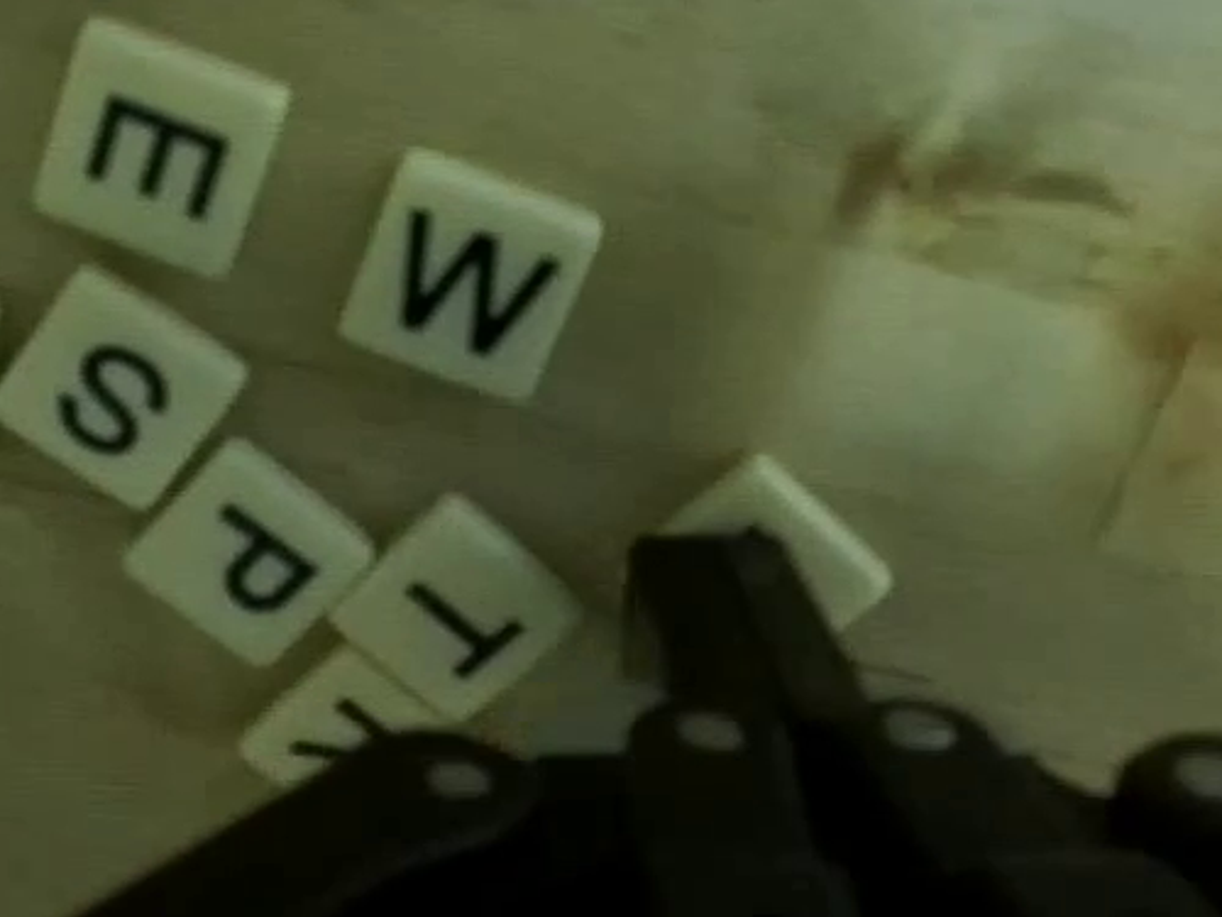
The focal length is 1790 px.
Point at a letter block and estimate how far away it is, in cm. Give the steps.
Location: (248, 556)
Endpoints: (177, 497), (324, 614)
Size in the image = sqrt((324 - 177)^2 + (614 - 497)^2) = 188 px
Real size: about 1.9 cm
Distance from the camera = focal length * real size / size in the image = 1790 * 1.9 / 188 = 18.1 cm
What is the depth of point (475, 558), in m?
0.173
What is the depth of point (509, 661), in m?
0.178
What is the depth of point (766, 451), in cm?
16.9
